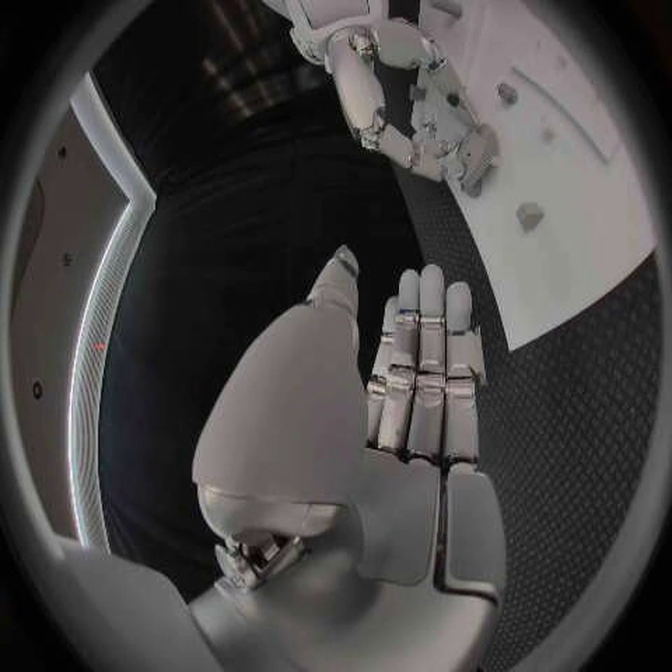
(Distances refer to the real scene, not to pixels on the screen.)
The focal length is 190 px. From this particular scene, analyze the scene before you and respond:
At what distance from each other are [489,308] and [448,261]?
0.107m

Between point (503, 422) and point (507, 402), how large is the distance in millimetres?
21

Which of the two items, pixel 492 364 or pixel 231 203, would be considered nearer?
pixel 492 364

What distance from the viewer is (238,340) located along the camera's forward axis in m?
0.666

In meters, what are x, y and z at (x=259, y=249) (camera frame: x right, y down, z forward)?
(-0.377, -0.330, 0.831)

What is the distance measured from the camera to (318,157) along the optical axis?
1.121 meters

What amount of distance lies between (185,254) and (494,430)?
1.422 m

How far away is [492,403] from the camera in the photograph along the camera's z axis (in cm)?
18.6

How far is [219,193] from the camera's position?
1093 millimetres

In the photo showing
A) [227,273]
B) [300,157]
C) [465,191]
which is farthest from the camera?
[300,157]

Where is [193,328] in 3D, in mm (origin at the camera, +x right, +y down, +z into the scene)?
(-640, -30, 702)

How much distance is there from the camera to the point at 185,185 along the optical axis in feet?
4.098

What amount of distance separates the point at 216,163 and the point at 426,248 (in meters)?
1.981

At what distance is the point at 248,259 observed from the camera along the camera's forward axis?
81.5 cm

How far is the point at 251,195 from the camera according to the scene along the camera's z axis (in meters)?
1.019

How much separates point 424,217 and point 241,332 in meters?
0.668

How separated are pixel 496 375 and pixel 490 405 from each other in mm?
33

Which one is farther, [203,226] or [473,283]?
[203,226]

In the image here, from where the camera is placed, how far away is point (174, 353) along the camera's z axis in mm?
658

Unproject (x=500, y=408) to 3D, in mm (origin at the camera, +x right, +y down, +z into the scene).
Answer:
(188, 67, 171)

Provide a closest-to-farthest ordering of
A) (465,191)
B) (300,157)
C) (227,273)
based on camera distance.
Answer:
(465,191) → (227,273) → (300,157)

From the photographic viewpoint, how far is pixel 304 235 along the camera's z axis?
0.828 metres

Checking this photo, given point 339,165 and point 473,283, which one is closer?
point 473,283
